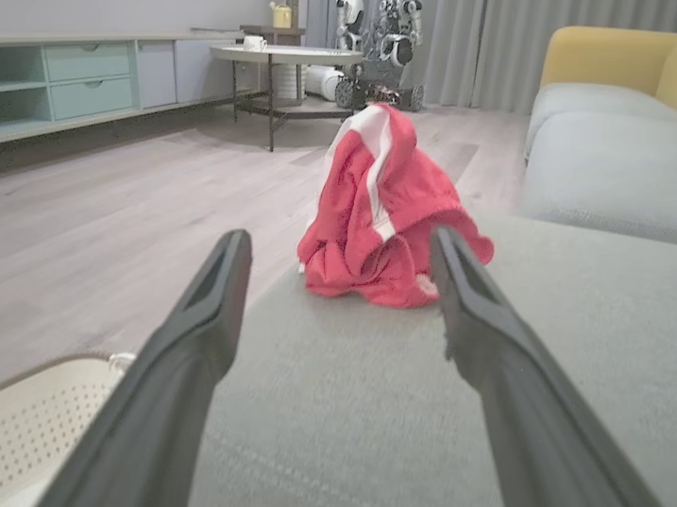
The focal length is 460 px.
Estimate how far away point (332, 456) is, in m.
0.29
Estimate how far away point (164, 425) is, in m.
0.06
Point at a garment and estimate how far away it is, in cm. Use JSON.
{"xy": [388, 197], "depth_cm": 41.6}
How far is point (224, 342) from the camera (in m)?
0.08
